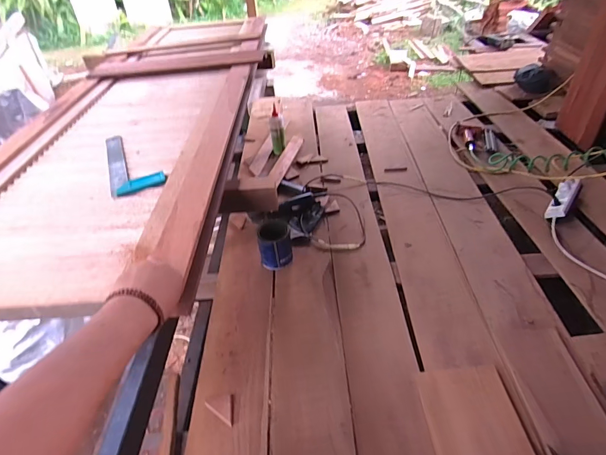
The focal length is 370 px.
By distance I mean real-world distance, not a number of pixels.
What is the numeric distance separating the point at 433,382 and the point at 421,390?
0.117 ft

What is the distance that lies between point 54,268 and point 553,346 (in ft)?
3.59

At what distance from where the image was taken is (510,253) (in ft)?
3.77

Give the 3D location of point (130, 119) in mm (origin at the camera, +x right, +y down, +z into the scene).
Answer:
(-478, -301, 1015)

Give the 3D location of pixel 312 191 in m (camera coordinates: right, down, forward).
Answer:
(0.039, -0.142, 1.446)

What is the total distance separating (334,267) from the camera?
118.0 centimetres

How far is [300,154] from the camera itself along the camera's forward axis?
1.66m

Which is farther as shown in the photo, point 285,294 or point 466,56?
point 466,56

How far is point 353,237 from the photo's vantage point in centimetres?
126.2

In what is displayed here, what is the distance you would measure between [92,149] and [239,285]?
556 mm

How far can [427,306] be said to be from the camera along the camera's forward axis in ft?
3.45

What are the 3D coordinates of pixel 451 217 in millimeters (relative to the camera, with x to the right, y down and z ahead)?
(522, -36, 1283)

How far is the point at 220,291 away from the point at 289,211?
0.40 meters

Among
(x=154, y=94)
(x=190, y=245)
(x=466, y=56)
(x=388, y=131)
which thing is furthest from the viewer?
(x=466, y=56)

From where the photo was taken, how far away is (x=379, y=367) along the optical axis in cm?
92.0

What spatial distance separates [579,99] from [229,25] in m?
1.45

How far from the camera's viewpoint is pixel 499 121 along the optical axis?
5.695 ft

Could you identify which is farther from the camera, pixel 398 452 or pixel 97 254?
pixel 398 452

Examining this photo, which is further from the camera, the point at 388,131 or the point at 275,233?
the point at 388,131

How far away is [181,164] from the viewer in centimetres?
78.7

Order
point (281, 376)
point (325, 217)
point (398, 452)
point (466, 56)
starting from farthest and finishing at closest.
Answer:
point (466, 56) > point (325, 217) > point (281, 376) > point (398, 452)

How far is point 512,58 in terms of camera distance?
6.634 ft

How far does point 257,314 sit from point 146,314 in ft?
2.22
